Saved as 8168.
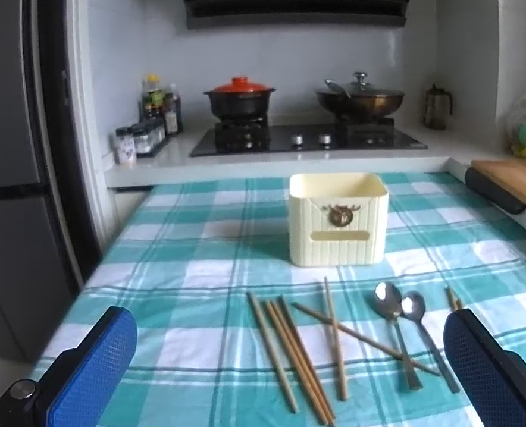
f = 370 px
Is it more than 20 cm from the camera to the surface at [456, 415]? Yes.
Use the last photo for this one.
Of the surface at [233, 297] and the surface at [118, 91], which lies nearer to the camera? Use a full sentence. When the surface at [233, 297] and the surface at [118, 91] are compared by distance to the camera, the closer is the surface at [233, 297].
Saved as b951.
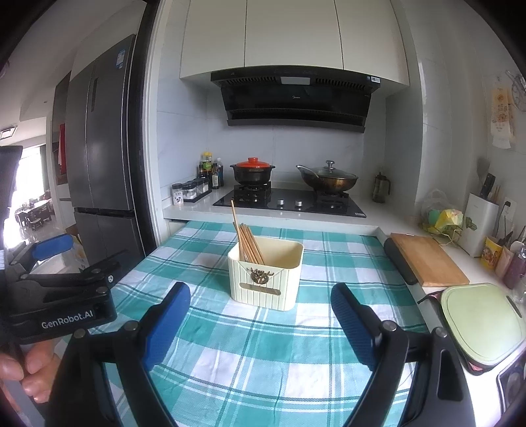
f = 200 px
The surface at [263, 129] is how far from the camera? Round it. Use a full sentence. The camera sees the surface at [263, 129] at a depth of 126 cm.
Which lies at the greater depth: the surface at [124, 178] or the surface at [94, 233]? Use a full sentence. Given the surface at [124, 178] and the surface at [94, 233], the farther one from the lens is the surface at [94, 233].
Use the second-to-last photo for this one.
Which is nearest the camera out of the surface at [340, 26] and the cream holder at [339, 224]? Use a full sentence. The surface at [340, 26] and the cream holder at [339, 224] differ in depth, and the closer of them is the cream holder at [339, 224].
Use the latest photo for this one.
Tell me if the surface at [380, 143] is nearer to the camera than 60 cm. No.
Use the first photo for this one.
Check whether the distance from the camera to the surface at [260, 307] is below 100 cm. Yes.
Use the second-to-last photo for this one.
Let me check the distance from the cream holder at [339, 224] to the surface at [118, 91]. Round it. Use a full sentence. From the cream holder at [339, 224] to the surface at [118, 91] it is 93 cm.
